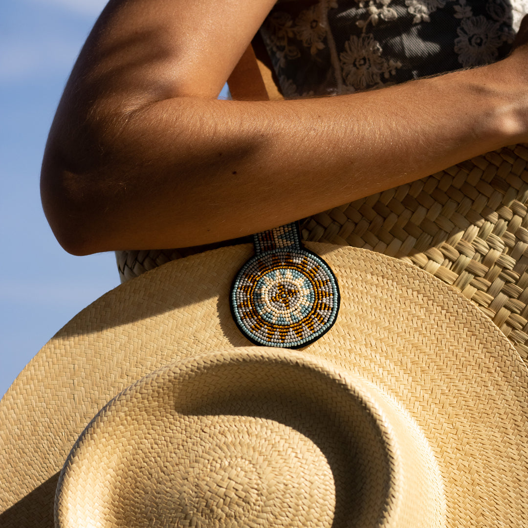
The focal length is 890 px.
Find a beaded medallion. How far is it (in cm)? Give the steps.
Location: (284, 292)
Edge pixels: (278, 228), (290, 348)
Span in the image = √((290 - 278)² + (348 - 228)²) = 121 px
True span ≈ 7.3 cm
Depth = focal length × true span / span in the image = 890 × 7.3 / 121 = 53.7 cm
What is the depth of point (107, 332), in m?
0.554
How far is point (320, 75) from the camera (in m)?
0.635
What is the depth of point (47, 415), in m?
0.542
